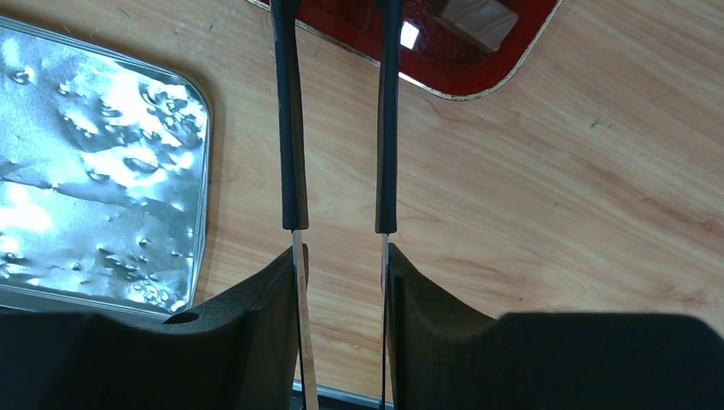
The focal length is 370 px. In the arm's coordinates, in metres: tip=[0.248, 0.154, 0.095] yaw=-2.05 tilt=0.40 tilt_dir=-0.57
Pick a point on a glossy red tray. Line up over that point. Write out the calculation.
Glossy red tray: pixel (458, 72)
Spot straight below the gripper: (343, 175)
Gap right in the picture: about 0.059 m
Gap up in the picture: about 0.060 m
Picture right, in the arm's axes = (cos(yaw), sin(yaw)) = (cos(-2.05), sin(-2.05)) = (-0.461, -0.887)
Picture up, in the arm's axes = (-sin(yaw), cos(yaw)) = (0.887, -0.461)
Move = gap right * picture right + gap up * picture up = 0.059 * (-0.461, -0.887) + 0.060 * (0.887, -0.461) = (0.026, -0.080) m
Goal = tip + move = (0.248, 0.154) + (0.026, -0.080) = (0.274, 0.074) m
Length of the move = sqrt(0.026^2 + (-0.080)^2) = 0.084 m
Already lined up (within 0.02 m)? 0.084 >= 0.02, so no
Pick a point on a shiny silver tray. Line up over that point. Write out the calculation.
Shiny silver tray: pixel (107, 121)
Spot straight below the gripper: (343, 175)
Gap right in the picture: about -0.128 m
Gap up in the picture: about 0.035 m
Picture right, in the arm's axes = (cos(yaw), sin(yaw)) = (cos(-2.05), sin(-2.05)) = (-0.461, -0.887)
Picture up, in the arm's axes = (-sin(yaw), cos(yaw)) = (0.887, -0.461)
Move = gap right * picture right + gap up * picture up = -0.128 * (-0.461, -0.887) + 0.035 * (0.887, -0.461) = (0.090, 0.097) m
Goal = tip + move = (0.248, 0.154) + (0.090, 0.097) = (0.338, 0.251) m
Length of the move = sqrt(0.090^2 + 0.097^2) = 0.132 m
Already lined up (within 0.02 m)? 0.132 >= 0.02, so no
